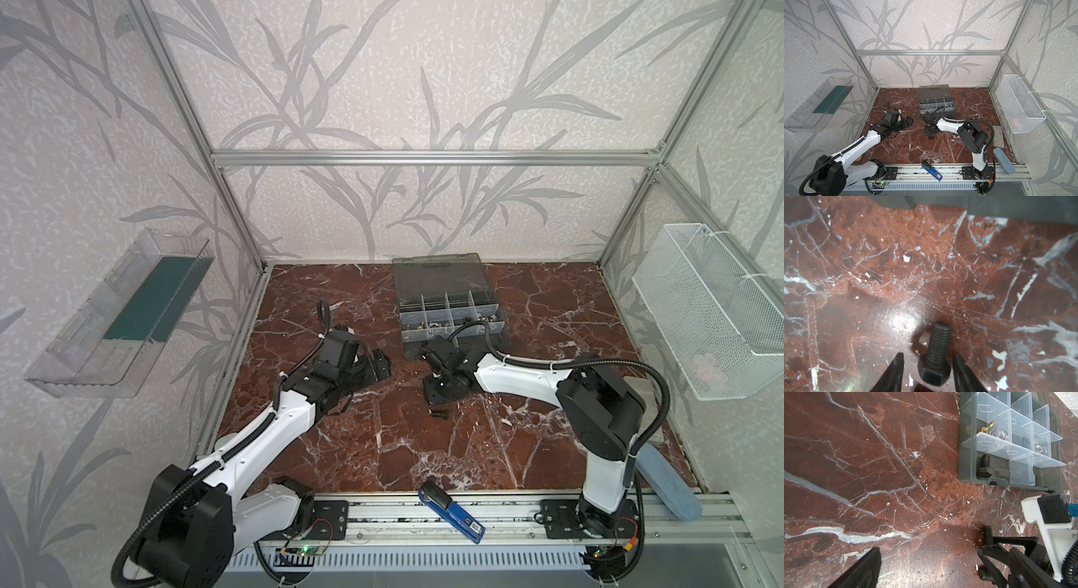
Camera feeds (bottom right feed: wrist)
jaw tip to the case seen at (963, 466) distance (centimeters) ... 14.8
